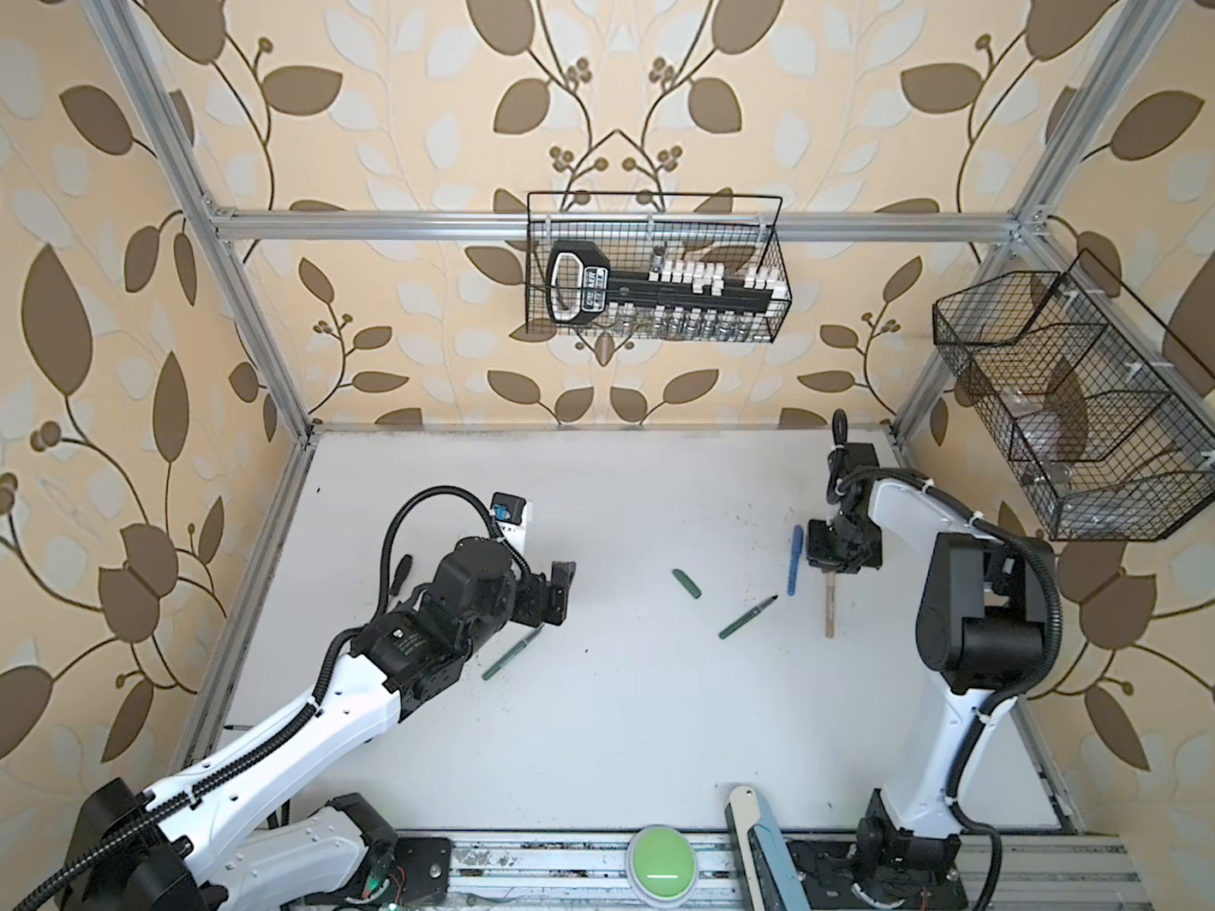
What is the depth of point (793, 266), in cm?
99.7
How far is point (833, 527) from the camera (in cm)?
85.8
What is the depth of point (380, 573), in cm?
65.2
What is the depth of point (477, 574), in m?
0.57
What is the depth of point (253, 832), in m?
0.45
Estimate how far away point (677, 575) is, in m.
1.01
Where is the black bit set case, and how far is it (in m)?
(668, 298), 0.846 m
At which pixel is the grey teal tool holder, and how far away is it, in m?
(770, 887), 0.721 m
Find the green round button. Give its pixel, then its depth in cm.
(661, 870), 73.3 cm
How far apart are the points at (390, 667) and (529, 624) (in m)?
0.19
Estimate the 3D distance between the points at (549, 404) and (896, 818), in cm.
85.3
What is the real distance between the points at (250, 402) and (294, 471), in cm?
17.8
